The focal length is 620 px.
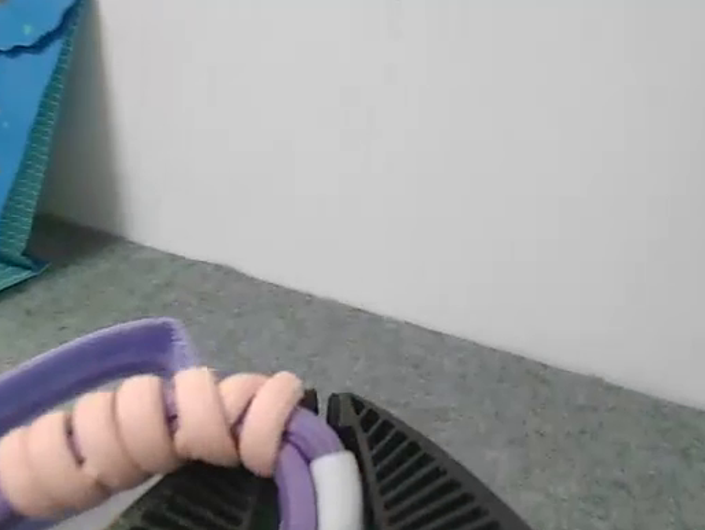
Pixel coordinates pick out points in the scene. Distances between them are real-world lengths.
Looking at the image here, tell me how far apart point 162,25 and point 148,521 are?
0.46 m

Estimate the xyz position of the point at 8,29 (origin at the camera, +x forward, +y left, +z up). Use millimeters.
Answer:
(489, 263, 180)

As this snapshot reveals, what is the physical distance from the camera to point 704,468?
379 millimetres

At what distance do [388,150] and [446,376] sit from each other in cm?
16.7

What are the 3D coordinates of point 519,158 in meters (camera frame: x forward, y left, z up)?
(0.411, -0.111, 0.071)

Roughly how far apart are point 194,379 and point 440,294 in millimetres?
398

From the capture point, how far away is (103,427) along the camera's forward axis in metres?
0.10

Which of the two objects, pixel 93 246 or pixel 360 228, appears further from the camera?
pixel 93 246

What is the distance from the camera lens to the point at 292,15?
1.416 ft

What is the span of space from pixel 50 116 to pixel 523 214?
364mm

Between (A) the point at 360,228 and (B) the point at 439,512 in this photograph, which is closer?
(B) the point at 439,512

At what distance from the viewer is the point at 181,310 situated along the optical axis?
476 mm

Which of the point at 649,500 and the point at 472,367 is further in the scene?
the point at 472,367

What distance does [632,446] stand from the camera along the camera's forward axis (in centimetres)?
39.0

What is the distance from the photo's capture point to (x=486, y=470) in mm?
369

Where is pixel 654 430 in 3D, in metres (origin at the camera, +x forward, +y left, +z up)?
(0.402, -0.201, -0.110)

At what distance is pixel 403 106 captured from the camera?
16.82 inches

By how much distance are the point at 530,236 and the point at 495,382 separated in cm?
10.6

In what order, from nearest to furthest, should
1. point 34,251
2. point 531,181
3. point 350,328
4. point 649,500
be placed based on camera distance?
point 649,500, point 531,181, point 350,328, point 34,251

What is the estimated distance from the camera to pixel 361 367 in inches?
17.20

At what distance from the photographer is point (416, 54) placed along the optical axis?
410mm

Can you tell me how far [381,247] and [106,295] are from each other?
217 mm

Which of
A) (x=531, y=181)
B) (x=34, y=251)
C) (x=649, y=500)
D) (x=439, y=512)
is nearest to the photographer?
(x=439, y=512)
